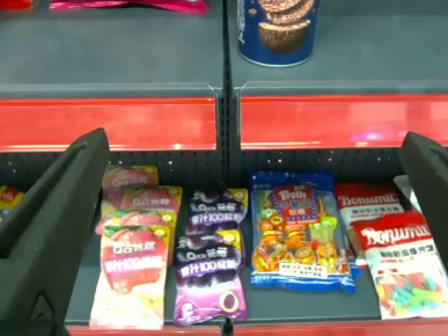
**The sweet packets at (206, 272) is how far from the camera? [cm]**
Approximately 60.7 cm

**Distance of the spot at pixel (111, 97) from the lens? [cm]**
Approximately 27.7 cm

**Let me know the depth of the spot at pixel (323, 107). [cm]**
Approximately 27.2 cm

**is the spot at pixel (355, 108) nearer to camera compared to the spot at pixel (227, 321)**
Yes

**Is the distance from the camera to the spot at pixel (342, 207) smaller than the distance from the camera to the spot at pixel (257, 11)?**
No

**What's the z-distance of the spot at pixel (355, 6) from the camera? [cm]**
Approximately 39.6 cm

